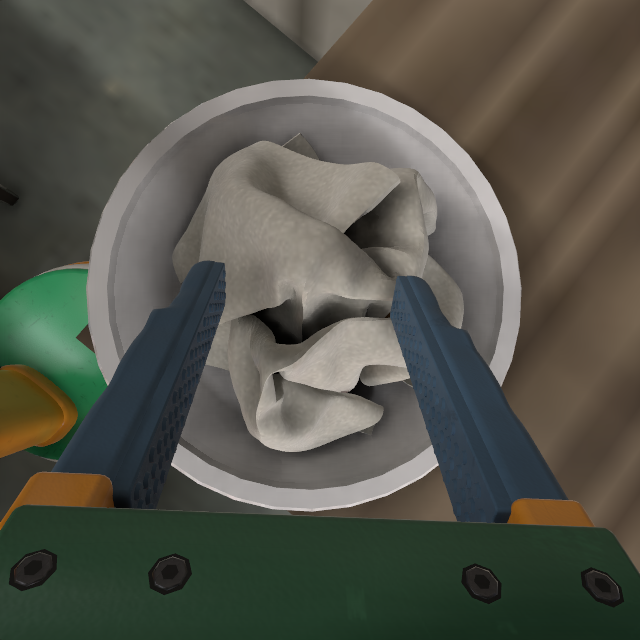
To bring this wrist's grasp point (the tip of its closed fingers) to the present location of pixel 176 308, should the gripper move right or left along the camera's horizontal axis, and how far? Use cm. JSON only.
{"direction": "left", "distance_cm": 3.6}

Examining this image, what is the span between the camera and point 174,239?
251 mm

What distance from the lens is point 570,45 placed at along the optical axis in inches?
11.12

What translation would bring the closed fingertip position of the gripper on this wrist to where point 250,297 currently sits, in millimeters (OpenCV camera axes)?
(-24, 2, 17)

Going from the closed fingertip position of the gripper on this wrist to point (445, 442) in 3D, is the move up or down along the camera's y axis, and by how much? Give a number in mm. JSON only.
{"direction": "down", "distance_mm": 39}

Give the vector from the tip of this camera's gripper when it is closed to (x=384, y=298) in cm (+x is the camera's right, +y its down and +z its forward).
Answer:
(2.8, 0.3, 0.8)

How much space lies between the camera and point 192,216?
9.99 inches

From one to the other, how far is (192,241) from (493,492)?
7.94 inches

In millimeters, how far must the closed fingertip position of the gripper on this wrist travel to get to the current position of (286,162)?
87

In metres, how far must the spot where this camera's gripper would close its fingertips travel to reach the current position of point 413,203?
0.059

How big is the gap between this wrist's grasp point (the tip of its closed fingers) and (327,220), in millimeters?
33

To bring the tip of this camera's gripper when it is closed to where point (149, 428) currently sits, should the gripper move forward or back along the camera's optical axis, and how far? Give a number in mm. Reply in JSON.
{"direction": "back", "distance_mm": 80}

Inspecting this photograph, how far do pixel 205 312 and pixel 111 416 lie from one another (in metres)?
0.048

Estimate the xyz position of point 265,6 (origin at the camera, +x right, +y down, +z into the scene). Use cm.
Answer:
(-12.7, -72.9, 107.0)

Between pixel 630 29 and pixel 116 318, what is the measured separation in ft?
1.146

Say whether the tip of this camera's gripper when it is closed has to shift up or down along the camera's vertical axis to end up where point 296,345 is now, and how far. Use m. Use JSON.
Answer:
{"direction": "down", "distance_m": 0.021}

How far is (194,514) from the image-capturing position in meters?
0.060

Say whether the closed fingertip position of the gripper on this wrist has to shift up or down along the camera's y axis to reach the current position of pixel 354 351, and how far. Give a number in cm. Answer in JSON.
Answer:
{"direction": "down", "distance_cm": 2.4}

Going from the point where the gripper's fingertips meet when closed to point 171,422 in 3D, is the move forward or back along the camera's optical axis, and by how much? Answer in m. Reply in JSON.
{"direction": "back", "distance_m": 0.071}

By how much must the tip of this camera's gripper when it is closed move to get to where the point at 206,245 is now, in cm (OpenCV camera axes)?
(-4.5, -2.1, 2.9)
